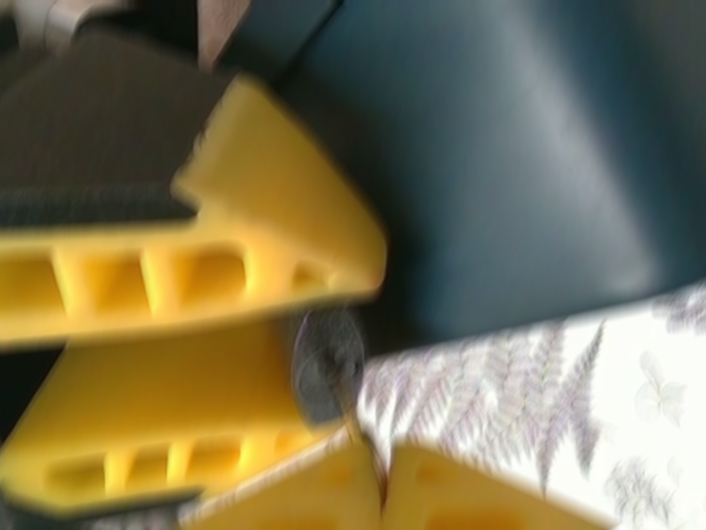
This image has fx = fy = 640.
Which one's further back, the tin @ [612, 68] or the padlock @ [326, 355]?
The padlock

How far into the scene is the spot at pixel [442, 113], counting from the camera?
Approximately 0.093 m

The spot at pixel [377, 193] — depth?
Approximately 0.113 m

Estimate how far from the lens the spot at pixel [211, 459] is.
Approximately 0.125 m

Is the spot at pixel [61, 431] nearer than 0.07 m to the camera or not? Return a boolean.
False

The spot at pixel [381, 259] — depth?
Approximately 0.105 m

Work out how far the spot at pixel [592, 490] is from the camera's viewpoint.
Approximately 0.208 m

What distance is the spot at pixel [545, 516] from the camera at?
Approximately 0.069 m

